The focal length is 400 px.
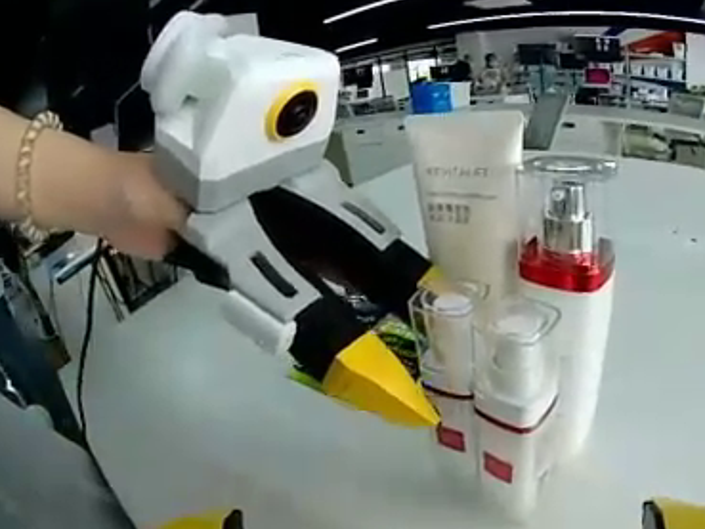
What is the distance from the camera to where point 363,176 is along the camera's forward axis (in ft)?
10.462

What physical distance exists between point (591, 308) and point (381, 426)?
165mm

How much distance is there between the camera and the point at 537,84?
14.795 ft

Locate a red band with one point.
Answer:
(568, 270)

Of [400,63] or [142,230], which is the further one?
[400,63]

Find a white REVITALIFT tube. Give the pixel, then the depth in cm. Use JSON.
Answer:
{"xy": [472, 191], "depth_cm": 17.3}

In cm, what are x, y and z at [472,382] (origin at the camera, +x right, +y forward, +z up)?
(4.6, 14.7, -4.6)

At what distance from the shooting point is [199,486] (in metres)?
0.240

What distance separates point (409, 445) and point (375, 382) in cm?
11.3

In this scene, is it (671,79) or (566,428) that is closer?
(566,428)

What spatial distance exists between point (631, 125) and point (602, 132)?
192 millimetres

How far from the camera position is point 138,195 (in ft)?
0.606

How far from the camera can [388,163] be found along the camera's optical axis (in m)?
2.937

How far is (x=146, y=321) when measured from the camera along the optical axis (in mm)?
538

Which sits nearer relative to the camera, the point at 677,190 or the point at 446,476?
the point at 446,476

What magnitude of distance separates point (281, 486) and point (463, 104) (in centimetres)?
320.0

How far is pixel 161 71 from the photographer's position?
5.20 inches

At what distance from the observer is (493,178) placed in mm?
164

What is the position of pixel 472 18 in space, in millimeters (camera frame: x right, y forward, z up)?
(1436, 4776, 3579)
